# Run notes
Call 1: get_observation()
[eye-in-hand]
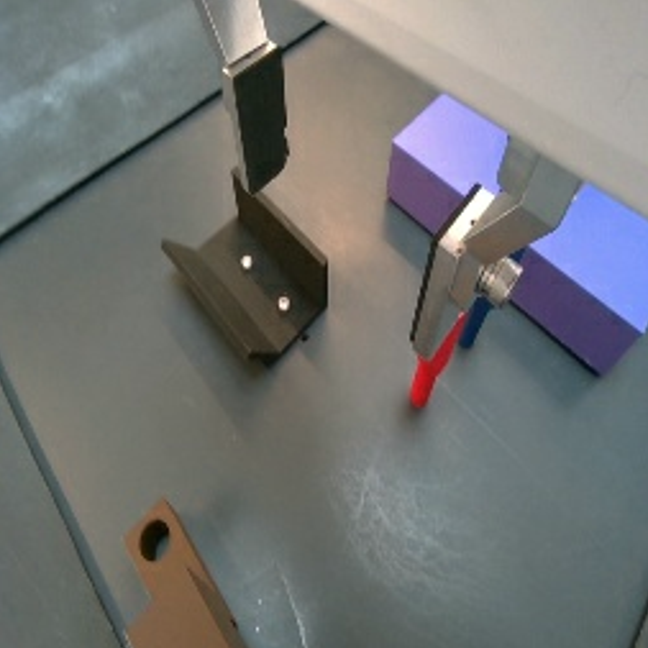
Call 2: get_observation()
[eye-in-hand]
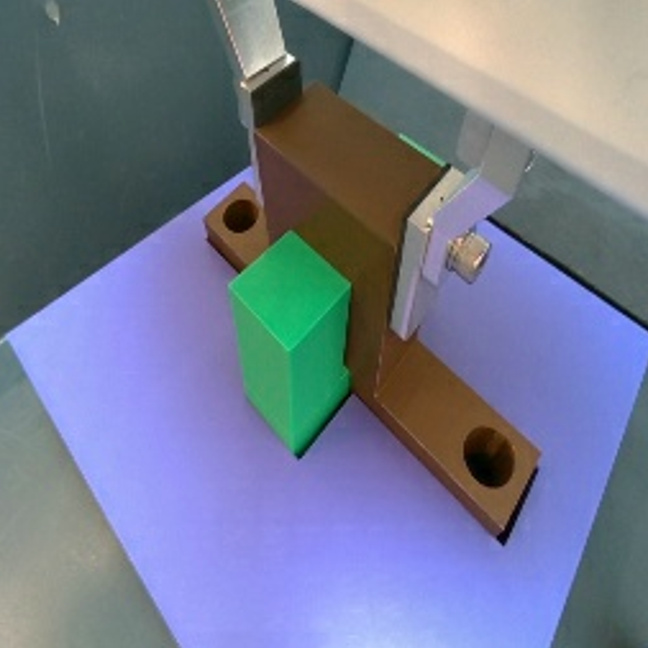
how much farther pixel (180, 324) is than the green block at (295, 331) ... 6.4 cm
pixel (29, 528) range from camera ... 19.1 cm
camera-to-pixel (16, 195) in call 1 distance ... 39.1 cm
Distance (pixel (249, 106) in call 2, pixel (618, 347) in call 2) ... 20.0 cm
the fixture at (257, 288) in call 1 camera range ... 35.8 cm
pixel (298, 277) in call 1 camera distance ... 35.7 cm
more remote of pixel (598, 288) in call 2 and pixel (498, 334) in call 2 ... pixel (598, 288) in call 2
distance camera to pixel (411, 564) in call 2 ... 14.6 cm
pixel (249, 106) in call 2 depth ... 13.1 cm
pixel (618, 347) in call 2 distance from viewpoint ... 20.5 cm
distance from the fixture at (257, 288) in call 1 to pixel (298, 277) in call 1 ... 3.8 cm
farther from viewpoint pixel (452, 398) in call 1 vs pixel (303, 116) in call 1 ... pixel (303, 116) in call 1
